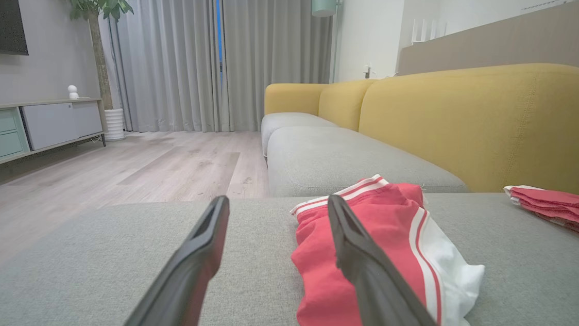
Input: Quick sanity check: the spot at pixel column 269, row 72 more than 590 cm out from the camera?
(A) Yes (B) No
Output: B
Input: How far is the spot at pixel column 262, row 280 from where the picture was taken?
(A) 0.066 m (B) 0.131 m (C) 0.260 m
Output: C
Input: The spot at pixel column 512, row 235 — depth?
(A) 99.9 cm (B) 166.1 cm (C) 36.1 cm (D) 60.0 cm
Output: C
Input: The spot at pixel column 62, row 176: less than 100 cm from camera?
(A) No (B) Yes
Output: A
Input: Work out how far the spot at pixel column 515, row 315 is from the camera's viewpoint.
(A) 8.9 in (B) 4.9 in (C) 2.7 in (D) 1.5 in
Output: A
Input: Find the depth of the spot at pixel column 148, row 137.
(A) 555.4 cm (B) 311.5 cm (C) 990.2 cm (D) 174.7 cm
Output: B
